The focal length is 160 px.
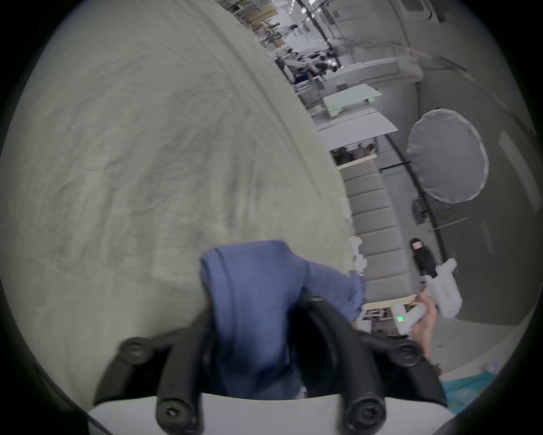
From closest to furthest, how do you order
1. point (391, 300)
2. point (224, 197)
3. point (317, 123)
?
point (224, 197) < point (391, 300) < point (317, 123)

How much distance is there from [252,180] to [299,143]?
28.4cm

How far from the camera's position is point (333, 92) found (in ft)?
13.144

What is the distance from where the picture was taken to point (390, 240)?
888 mm

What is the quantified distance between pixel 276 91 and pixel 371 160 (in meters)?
1.162

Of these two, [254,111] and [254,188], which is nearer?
[254,188]

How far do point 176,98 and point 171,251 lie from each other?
0.394 ft

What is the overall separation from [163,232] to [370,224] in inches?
47.34

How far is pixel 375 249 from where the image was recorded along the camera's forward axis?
0.930 metres

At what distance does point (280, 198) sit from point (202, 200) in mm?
121

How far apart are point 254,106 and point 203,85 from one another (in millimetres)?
107

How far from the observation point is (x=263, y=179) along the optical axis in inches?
7.23

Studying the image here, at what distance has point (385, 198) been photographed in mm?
997

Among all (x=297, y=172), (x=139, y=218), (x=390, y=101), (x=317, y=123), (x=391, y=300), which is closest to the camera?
(x=139, y=218)

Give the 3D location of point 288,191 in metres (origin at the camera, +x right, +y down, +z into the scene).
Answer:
(0.025, -0.040, 0.238)

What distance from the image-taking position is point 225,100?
0.153 metres

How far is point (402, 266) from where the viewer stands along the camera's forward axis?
0.784 meters

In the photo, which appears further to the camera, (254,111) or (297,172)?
(297,172)

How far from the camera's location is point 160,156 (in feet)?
0.262

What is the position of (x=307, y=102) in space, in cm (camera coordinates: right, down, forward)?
(114.6, -372.3, 423.7)

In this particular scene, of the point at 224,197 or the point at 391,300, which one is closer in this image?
the point at 224,197

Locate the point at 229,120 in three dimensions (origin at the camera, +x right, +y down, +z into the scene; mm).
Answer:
(-46, -107, 151)

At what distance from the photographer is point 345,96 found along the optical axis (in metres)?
3.074
